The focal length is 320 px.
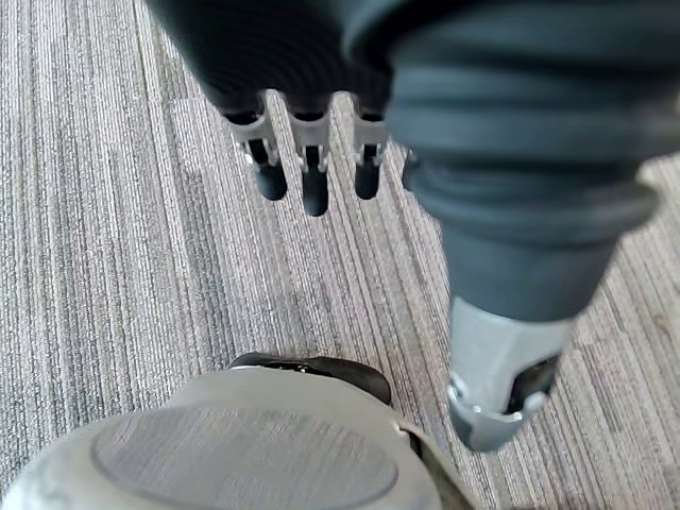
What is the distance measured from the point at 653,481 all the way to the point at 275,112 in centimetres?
73.9

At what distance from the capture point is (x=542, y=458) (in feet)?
1.352

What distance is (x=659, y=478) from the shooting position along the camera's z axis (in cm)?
44.1

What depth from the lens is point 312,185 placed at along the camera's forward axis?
167 millimetres

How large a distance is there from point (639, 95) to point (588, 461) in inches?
21.76

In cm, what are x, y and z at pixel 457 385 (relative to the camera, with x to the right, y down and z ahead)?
(2.6, 2.9, 7.6)

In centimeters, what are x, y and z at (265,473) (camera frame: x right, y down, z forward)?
(-3.7, 9.2, 14.1)

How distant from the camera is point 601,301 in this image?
48.6 centimetres

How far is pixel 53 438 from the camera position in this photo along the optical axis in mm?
324

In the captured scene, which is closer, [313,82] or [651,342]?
[313,82]

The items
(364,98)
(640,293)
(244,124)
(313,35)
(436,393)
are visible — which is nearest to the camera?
(313,35)

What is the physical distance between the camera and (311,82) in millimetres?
77

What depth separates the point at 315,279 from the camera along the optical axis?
40.7 cm

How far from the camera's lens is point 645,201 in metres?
0.048

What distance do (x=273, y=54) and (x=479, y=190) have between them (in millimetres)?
52

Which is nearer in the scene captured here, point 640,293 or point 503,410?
point 503,410

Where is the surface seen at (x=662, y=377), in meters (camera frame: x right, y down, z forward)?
(0.473, 0.172, 0.481)

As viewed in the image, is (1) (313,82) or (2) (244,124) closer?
(1) (313,82)

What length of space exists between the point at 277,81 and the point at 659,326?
2.208ft

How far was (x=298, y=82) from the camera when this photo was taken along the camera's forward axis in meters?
0.078

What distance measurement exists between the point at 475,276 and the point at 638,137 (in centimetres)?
2.9

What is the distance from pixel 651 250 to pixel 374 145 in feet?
2.065

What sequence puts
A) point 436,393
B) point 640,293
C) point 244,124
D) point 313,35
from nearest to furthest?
point 313,35 → point 244,124 → point 436,393 → point 640,293
